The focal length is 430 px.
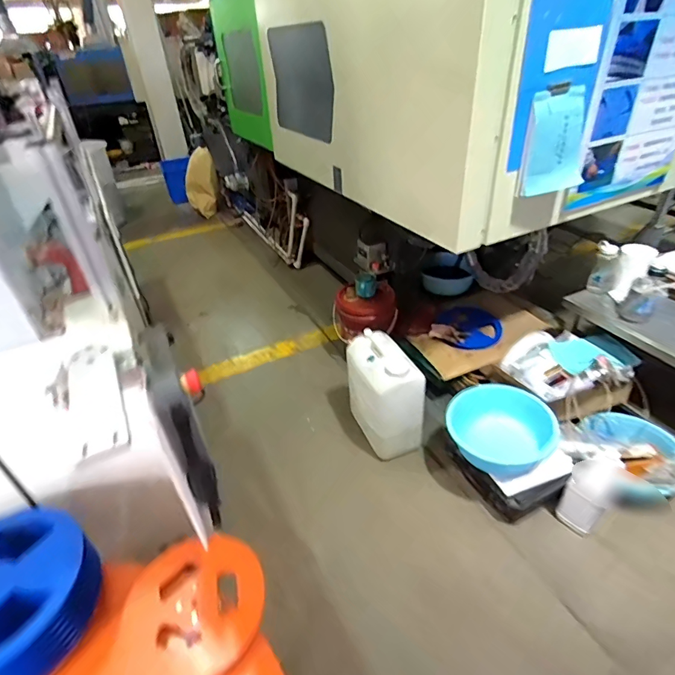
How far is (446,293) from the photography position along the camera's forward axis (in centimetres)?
211.4

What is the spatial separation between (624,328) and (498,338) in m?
0.475

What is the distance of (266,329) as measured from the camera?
2.615 metres

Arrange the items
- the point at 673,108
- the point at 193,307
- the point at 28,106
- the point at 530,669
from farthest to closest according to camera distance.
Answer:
the point at 193,307 > the point at 28,106 > the point at 673,108 > the point at 530,669

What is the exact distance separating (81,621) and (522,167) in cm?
157.1

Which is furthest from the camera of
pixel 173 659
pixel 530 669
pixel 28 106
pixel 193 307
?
pixel 193 307

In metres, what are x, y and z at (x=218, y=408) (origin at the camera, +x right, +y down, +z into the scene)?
(-0.529, 0.318, 1.890)

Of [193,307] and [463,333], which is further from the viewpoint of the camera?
[193,307]

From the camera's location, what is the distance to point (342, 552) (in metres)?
1.363

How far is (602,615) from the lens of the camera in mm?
1238

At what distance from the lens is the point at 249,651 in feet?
2.566

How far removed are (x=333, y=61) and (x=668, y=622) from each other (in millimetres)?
2144

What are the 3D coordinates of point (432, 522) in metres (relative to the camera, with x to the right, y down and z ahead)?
(0.327, 0.637, 1.465)

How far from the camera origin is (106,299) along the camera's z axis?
33.06 inches

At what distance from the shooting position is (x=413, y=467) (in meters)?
1.626

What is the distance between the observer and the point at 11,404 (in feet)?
2.825

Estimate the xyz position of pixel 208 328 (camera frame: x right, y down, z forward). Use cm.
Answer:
(-70.7, -5.1, 232.4)

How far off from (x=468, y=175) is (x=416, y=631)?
132.4 cm

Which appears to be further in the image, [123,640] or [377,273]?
[377,273]

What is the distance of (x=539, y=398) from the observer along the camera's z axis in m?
1.503

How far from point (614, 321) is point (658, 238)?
3.131 ft

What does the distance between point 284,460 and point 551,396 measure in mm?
1027

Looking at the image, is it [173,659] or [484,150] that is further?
[484,150]
